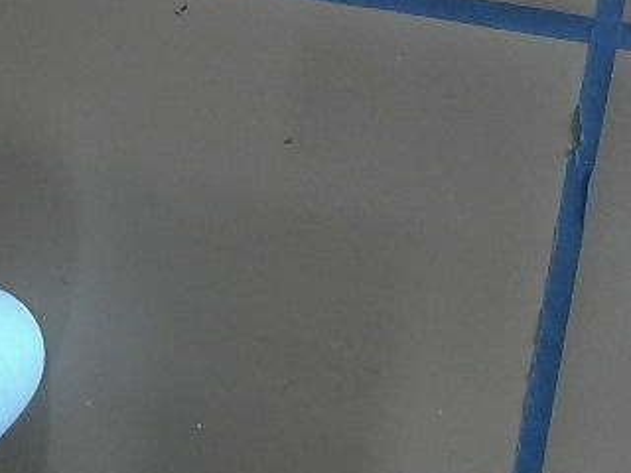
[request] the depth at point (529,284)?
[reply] 334mm
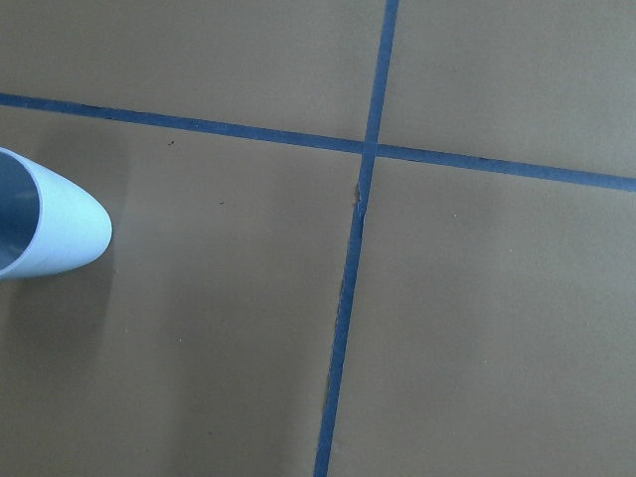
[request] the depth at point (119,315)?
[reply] 361mm
